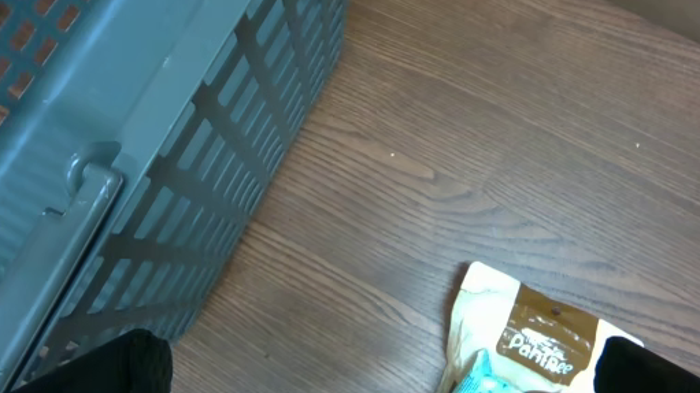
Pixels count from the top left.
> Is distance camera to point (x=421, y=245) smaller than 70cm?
yes
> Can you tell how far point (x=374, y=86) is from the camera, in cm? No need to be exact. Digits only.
44
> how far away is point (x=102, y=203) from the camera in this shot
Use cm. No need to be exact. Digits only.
16
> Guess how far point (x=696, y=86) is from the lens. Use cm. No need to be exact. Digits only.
42
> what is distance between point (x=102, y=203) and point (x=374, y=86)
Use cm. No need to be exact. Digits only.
32
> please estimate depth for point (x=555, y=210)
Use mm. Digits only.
406
